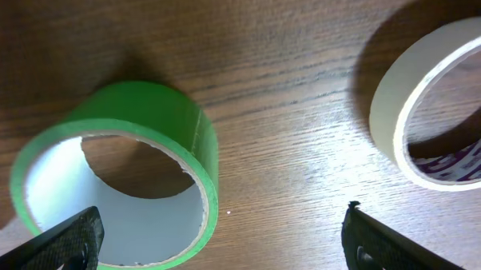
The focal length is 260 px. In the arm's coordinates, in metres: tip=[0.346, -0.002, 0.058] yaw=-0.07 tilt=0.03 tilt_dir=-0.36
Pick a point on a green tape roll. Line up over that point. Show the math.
Green tape roll: at (139, 110)
Spot straight below the gripper: (221, 181)
Offset right in the picture ~ -0.034 m
Offset up in the picture ~ 0.032 m
Picture right, in the arm's axes = (cos(yaw), sin(yaw)) = (cos(-0.07), sin(-0.07)) = (0.998, -0.070)
Picture up, in the arm's axes = (-sin(yaw), cos(yaw)) = (0.070, 0.998)
Move = offset right * picture right + offset up * picture up = -0.034 * (0.998, -0.070) + 0.032 * (0.070, 0.998) = (-0.032, 0.034) m
Target = tip + move = (0.346, -0.002) + (-0.032, 0.034) = (0.314, 0.032) m
Distance to move = sqrt((-0.032)**2 + 0.034**2) = 0.047 m
Lined up before moving (within 0.02 m)? 0.047 >= 0.02, so no
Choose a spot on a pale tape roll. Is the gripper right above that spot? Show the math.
Pale tape roll: at (447, 172)
Spot straight below the gripper: (221, 181)
Offset right in the picture ~ 0.136 m
Offset up in the picture ~ -0.018 m, ignoring height (the point only appears above the landing spot because of the viewpoint)
Picture right, in the arm's axes = (cos(yaw), sin(yaw)) = (cos(-0.07), sin(-0.07)) = (0.998, -0.070)
Picture up, in the arm's axes = (-sin(yaw), cos(yaw)) = (0.070, 0.998)
Move = offset right * picture right + offset up * picture up = 0.136 * (0.998, -0.070) + (-0.018) * (0.070, 0.998) = (0.134, -0.027) m
Target = tip + move = (0.346, -0.002) + (0.134, -0.027) = (0.480, -0.029) m
Distance to move = sqrt(0.134**2 + (-0.027)**2) = 0.137 m
Lined up (within 0.02 m)? 0.137 >= 0.02, so no
